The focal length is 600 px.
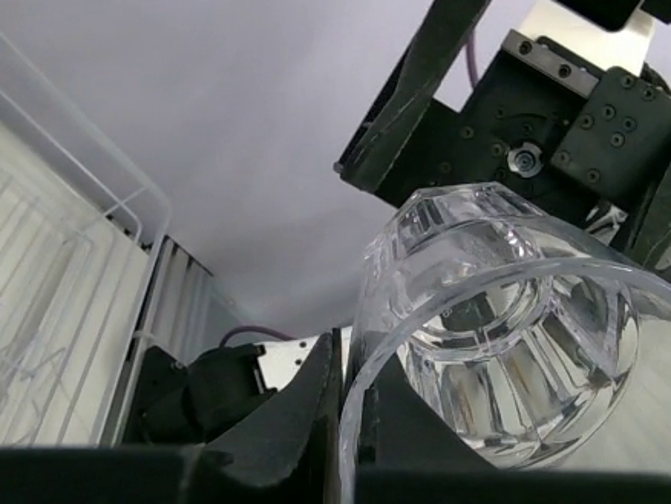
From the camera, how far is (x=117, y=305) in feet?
2.275

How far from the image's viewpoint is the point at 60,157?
728 millimetres

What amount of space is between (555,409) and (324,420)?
0.097 meters

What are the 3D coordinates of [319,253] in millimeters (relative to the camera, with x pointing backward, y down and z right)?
(-869, 3, -22)

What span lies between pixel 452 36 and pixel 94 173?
61.8cm

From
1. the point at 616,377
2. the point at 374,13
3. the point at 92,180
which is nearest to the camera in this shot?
the point at 616,377

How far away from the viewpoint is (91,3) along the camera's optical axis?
63.9 cm

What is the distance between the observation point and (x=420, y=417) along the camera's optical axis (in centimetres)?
9.0

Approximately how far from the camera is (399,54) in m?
0.691

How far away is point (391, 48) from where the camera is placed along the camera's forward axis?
0.686 meters

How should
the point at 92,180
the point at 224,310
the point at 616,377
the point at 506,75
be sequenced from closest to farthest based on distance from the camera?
the point at 616,377 < the point at 506,75 < the point at 92,180 < the point at 224,310

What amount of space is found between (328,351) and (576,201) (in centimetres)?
17.6

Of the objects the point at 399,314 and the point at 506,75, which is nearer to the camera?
the point at 399,314

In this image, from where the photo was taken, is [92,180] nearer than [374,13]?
No

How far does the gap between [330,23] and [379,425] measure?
2.101 feet

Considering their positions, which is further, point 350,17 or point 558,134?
point 350,17

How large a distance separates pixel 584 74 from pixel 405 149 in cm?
8.5

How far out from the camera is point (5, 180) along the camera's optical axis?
2.095 feet

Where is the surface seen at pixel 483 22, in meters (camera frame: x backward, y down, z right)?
(-0.677, -0.261, 0.168)

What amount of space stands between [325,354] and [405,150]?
16.0 cm

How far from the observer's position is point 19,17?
2.114 ft

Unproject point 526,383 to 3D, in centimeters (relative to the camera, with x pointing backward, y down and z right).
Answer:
(-16.7, 3.8, 5.5)

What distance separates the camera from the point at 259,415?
9.2 centimetres
